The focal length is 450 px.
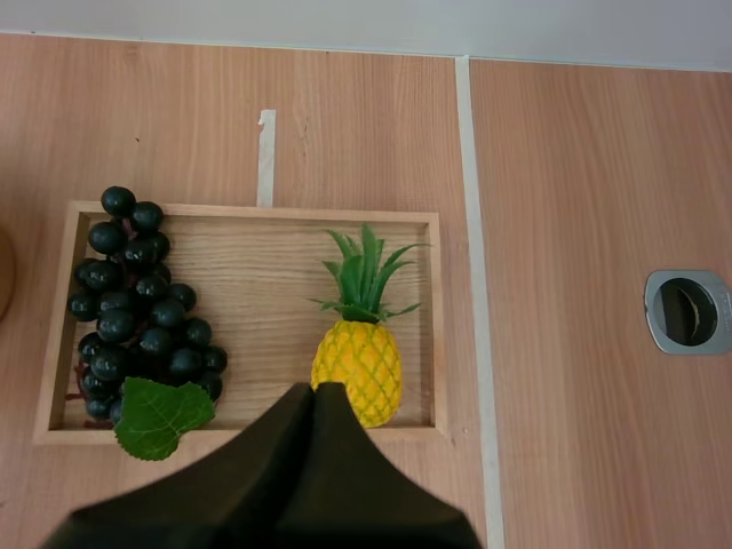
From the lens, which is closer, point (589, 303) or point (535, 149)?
point (589, 303)

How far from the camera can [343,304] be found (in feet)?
0.924

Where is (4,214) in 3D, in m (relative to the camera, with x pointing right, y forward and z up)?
(-0.268, 0.322, 0.047)

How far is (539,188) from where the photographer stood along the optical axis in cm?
36.7

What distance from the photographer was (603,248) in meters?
0.361

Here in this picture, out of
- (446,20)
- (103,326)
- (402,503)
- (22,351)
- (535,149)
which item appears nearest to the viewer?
(402,503)

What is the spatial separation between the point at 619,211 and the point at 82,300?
0.405 meters

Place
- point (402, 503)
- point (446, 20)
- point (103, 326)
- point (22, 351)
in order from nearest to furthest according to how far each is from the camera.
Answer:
1. point (402, 503)
2. point (103, 326)
3. point (22, 351)
4. point (446, 20)

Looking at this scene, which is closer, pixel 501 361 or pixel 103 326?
pixel 103 326

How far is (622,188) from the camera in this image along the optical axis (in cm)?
37.4

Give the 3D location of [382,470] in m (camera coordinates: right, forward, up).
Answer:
(0.002, 0.069, -0.030)

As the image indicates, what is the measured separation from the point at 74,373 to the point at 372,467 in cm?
30.3

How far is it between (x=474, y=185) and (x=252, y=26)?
0.718ft

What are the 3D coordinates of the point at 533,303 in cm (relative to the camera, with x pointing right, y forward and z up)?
(12.9, 34.6, -1.9)

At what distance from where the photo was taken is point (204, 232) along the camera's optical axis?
1.063 ft

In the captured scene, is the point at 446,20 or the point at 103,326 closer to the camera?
the point at 103,326

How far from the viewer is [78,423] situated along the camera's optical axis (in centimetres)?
28.9

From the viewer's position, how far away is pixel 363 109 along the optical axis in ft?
1.203

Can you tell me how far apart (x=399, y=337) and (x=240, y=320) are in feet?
0.375

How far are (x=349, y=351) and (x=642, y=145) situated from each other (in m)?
0.322

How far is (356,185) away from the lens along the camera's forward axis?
0.352 m

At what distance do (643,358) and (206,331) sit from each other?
0.327m

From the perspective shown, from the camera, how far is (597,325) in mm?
347
